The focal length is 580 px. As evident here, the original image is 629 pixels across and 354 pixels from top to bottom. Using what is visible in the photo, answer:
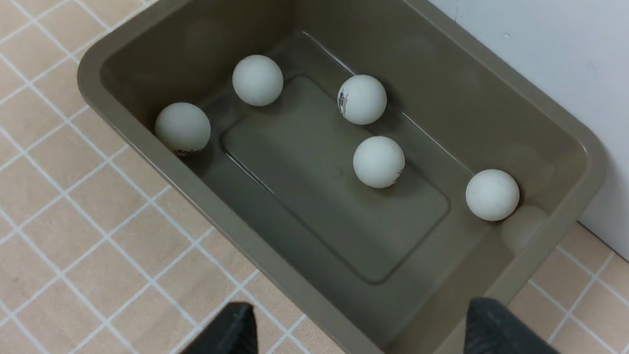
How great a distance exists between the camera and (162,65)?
0.439 metres

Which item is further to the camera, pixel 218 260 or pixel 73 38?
pixel 73 38

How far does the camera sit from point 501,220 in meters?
0.455

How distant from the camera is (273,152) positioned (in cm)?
47.1

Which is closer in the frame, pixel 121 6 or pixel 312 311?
pixel 312 311

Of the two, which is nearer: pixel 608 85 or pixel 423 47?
pixel 608 85

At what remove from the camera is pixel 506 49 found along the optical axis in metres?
0.414

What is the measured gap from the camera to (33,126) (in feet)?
1.531

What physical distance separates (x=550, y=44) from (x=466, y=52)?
0.189 feet

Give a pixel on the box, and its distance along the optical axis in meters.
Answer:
[132, 135], 0.368 meters

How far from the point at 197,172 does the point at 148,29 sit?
111 mm

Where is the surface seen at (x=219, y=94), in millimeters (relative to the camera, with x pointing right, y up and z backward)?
(-79, 68, -492)

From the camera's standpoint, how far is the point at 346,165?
0.471 m

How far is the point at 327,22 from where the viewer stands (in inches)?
19.64

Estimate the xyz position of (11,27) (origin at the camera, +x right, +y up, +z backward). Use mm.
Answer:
(-253, 124, -507)

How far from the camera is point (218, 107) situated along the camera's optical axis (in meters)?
0.486

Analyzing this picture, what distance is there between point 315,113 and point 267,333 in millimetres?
185

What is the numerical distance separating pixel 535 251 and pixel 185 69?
28.8 cm
